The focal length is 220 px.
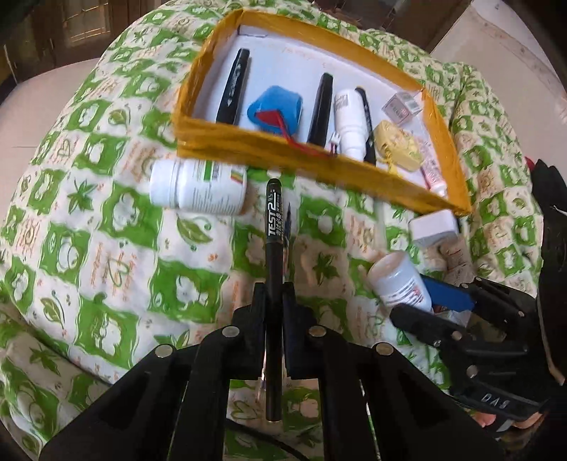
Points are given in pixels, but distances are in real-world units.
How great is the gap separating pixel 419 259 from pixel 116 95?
327mm

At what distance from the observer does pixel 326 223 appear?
0.163 m

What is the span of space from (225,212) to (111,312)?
96 mm

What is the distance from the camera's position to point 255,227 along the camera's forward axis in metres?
0.145

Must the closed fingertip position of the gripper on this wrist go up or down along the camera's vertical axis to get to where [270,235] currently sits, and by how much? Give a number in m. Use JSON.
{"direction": "up", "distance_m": 0.033}

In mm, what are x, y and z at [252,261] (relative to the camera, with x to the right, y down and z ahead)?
(-13, 18, 137)

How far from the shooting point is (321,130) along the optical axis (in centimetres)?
16.8

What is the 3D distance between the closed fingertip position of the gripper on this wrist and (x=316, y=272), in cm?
3.6

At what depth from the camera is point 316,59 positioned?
218mm

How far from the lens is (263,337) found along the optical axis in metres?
0.077

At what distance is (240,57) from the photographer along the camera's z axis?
165 mm

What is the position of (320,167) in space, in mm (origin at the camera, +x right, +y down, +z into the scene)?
(34, -46, 147)

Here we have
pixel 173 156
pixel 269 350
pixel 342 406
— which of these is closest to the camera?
pixel 342 406

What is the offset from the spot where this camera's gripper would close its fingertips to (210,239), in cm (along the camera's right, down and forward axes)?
(-3.8, -3.1, 0.1)

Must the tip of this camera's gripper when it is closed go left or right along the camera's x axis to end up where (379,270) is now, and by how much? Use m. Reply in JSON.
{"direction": "right", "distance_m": 0.070}

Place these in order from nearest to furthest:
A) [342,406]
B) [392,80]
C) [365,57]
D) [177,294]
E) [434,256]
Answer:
[342,406] → [177,294] → [434,256] → [365,57] → [392,80]

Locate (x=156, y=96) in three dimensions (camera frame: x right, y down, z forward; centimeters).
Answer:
(-9.8, -11.5, 13.8)

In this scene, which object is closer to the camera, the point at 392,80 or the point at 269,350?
the point at 269,350

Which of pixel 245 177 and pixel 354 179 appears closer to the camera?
pixel 245 177

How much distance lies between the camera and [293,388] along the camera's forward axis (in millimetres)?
119

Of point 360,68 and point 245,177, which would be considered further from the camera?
point 360,68

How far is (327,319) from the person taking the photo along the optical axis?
0.446 feet

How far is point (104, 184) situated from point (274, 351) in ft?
0.489

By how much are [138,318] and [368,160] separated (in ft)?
0.700

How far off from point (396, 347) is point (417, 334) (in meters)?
0.051

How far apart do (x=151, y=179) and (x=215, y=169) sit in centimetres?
3.8

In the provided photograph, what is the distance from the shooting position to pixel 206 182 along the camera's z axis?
0.385 feet
